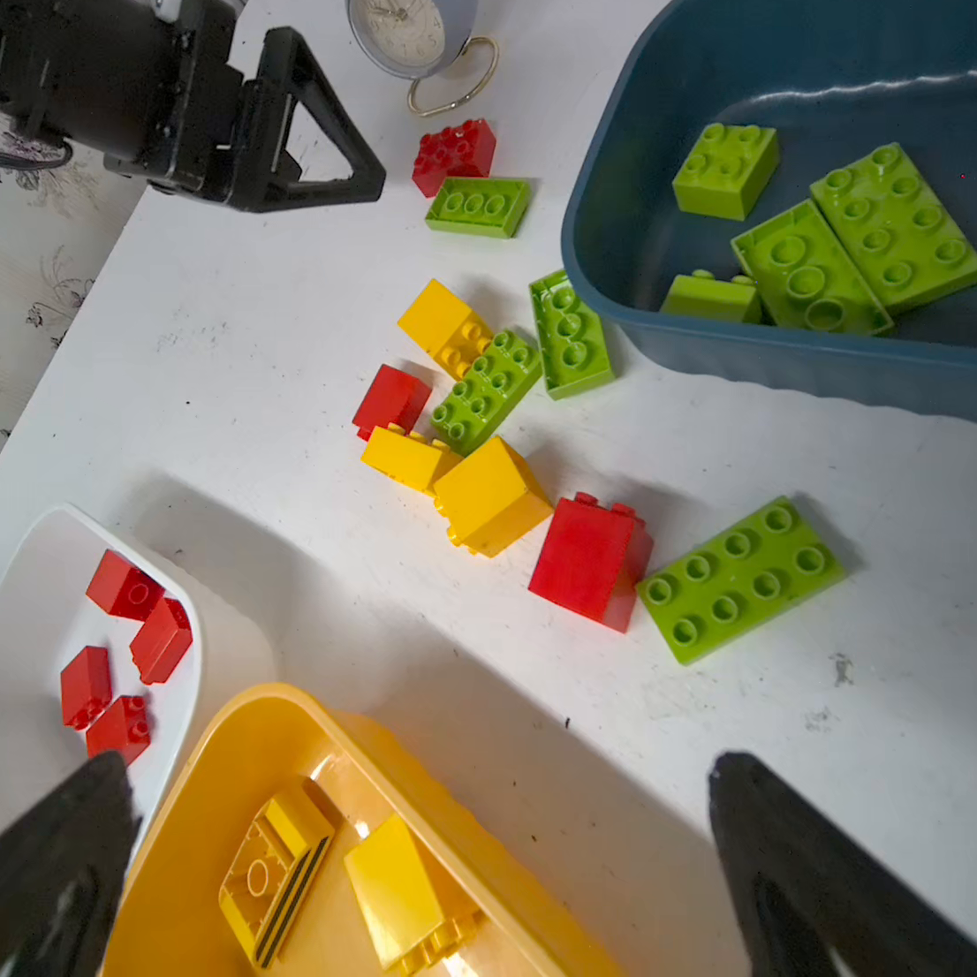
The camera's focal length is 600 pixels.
Which way the green brick at pixel <740, 577> moves to reach the small round clock, left or right in the image: left.
Distance to the camera of the green brick at pixel <740, 577>, compared with the small round clock: closer.
Sliding the small round clock over to the green brick at pixel <740, 577> would move it in the image in this vertical direction: down.
